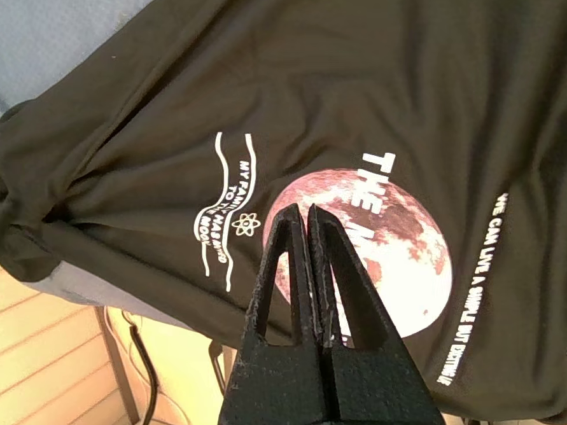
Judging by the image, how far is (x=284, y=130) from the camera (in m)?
0.286

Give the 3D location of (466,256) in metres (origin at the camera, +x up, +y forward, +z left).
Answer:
(-0.027, 0.249, -0.110)

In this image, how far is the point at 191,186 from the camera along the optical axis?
12.99 inches

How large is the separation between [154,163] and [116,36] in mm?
104

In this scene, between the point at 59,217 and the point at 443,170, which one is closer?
the point at 443,170

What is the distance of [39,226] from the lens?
0.442 metres

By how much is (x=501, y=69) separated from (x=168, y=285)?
30.5 centimetres

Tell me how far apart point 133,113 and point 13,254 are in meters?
0.279

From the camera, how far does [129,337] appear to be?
1451 millimetres

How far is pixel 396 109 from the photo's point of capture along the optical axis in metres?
0.247

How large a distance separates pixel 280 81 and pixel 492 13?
0.128 metres

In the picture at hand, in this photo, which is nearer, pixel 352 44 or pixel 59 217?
pixel 352 44

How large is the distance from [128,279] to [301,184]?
0.226 m

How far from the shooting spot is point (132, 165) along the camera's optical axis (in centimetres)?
35.7

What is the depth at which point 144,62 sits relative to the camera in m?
0.324

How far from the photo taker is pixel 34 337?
1303 millimetres

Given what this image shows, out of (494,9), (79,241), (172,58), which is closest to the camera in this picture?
(494,9)

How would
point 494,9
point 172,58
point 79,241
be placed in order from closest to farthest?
1. point 494,9
2. point 172,58
3. point 79,241

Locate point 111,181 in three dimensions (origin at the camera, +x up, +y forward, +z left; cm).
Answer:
(2.8, 37.0, 15.7)

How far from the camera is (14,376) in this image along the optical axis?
125.9cm

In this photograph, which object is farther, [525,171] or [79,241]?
[79,241]

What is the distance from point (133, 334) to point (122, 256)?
1143 millimetres

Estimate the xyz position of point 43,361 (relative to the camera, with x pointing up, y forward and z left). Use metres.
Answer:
(-0.496, 1.330, 0.801)
